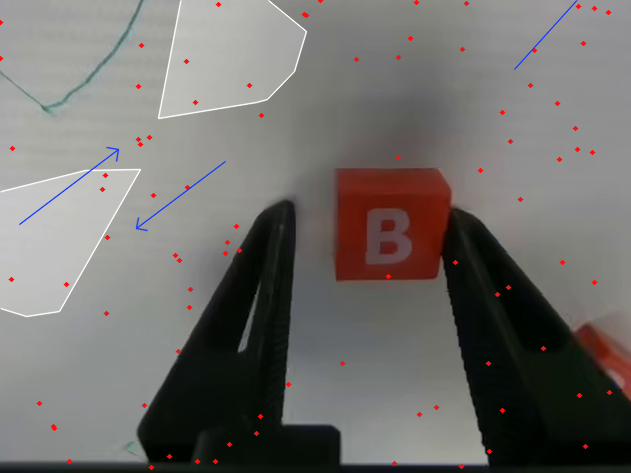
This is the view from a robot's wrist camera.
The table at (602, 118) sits 11.5 centimetres from the camera.
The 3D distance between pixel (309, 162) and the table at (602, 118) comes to 8.3 centimetres.
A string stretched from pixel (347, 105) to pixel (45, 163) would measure 8.5 centimetres.
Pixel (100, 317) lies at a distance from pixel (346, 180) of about 9.9 centimetres.
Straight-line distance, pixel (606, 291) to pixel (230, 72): 14.5 centimetres.
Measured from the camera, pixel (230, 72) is 10.8 centimetres away.
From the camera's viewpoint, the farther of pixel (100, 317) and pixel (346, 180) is pixel (100, 317).
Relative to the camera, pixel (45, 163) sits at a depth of 12.0 centimetres.
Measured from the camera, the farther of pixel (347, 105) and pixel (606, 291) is pixel (606, 291).
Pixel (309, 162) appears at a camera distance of 12.1 centimetres.
